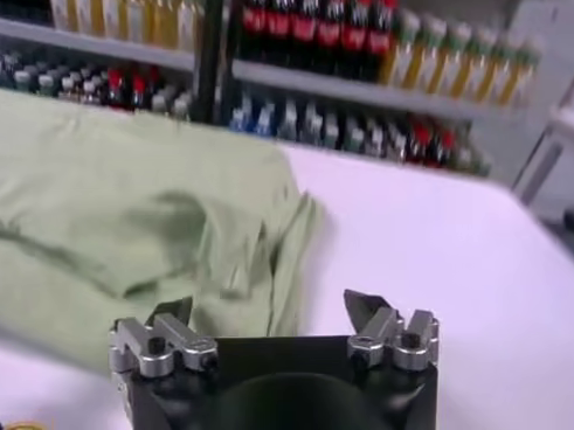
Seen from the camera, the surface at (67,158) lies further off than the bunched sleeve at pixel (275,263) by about 6 centimeters.
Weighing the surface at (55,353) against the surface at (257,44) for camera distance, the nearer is the surface at (55,353).
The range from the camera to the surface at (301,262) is 30 centimeters.
